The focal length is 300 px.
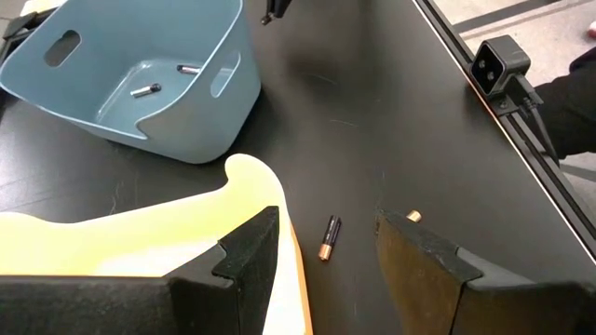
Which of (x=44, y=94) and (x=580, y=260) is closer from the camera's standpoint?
(x=580, y=260)

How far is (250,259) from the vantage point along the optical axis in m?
0.07

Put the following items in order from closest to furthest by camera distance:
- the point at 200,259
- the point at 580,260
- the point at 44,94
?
the point at 200,259
the point at 580,260
the point at 44,94

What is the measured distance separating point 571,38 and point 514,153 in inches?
66.24

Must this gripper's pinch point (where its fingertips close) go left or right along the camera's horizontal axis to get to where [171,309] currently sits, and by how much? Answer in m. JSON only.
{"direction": "left", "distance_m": 0.026}

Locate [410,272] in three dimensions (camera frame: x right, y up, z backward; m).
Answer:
(0.029, -0.026, -0.078)

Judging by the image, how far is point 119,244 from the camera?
0.31 metres

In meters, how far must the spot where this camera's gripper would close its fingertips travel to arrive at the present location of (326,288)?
0.21

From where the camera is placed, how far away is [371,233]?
316 mm

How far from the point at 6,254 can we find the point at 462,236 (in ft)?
1.37

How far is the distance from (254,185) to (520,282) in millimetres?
205

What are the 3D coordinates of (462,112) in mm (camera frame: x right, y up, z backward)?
(201, 73, -372)

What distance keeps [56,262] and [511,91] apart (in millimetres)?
520

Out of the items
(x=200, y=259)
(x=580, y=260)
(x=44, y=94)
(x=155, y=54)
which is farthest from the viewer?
(x=155, y=54)

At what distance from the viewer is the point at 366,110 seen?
40.3 cm

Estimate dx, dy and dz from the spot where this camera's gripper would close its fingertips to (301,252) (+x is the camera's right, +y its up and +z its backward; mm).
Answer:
(-10, -67, -210)

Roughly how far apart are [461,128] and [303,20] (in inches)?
13.09

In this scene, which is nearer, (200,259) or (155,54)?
(200,259)

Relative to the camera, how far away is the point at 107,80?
45.3 centimetres

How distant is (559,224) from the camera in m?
0.28

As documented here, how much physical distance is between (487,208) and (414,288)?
282 millimetres

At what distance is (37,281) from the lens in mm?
36

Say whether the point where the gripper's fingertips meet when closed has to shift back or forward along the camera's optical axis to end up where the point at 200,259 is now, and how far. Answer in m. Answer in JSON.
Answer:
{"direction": "back", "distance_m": 0.042}

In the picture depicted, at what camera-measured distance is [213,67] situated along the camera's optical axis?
30.0cm

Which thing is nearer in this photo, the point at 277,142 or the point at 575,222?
the point at 575,222

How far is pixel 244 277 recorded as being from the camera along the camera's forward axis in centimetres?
6.3

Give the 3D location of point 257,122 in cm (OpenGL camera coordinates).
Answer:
(-6.1, 6.9, -42.6)
